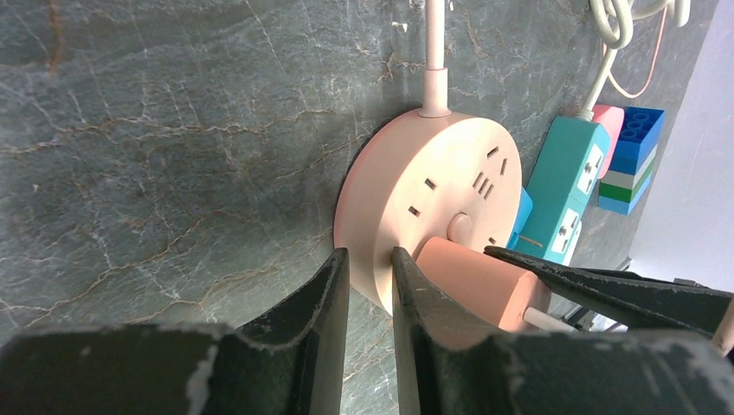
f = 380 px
Query: If x were measured leftward from the right edge, which of the pink block at <608, 114> and the image centre would have the higher x, the object or the centre?
[A] the object [B] the centre
Result: B
Query: To get farther from the teal power strip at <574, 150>, which way should the gripper slide sideways in the camera's view, left or right?
[A] right [B] left
Result: B
Query: Would turning the camera right reduce the error in centring the teal power strip?
[A] no [B] yes
Result: B
Query: Which thirds line could the pink block at <608, 114> reach without crossing the centre of the frame: right or left?
[A] right [B] left
Result: A
